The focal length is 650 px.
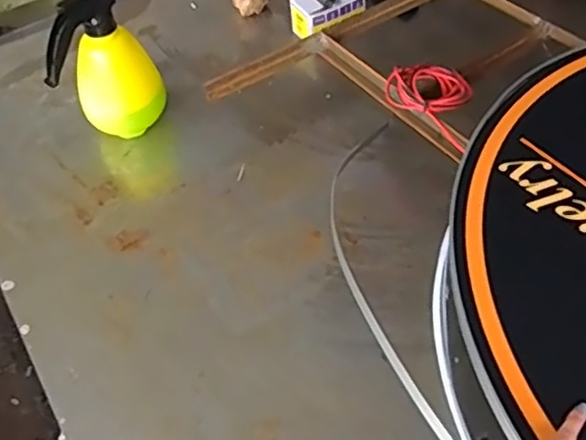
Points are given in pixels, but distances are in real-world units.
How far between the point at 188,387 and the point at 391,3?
0.790 metres

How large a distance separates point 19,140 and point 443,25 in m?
0.845

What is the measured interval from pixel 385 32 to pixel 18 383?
1319mm

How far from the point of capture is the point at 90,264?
3.197 feet

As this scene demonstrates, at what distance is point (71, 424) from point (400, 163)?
0.593 metres

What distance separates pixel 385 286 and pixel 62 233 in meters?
0.505

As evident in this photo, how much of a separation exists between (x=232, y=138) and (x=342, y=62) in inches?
9.26

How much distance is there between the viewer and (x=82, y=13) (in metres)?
0.956

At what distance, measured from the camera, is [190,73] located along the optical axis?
50.16 inches

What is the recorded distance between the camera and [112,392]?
2.768 ft

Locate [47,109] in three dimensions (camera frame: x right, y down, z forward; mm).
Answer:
(-470, -215, 1222)

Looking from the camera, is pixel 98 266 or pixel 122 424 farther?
pixel 98 266

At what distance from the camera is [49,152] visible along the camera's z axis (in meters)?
1.165

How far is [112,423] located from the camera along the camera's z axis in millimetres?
823

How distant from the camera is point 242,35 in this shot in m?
1.336

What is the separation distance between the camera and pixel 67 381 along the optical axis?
855 mm

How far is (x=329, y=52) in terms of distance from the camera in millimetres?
1127

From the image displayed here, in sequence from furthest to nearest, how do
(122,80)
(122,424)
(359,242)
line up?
(122,80) > (359,242) > (122,424)

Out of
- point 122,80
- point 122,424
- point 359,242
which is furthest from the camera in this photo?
point 122,80

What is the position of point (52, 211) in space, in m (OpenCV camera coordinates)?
(-0.393, -0.018, 1.063)

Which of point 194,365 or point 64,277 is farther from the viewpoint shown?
point 64,277

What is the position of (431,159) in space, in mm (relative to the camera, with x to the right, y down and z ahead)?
(221, -100, 1028)

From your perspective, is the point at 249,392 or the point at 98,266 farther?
the point at 98,266
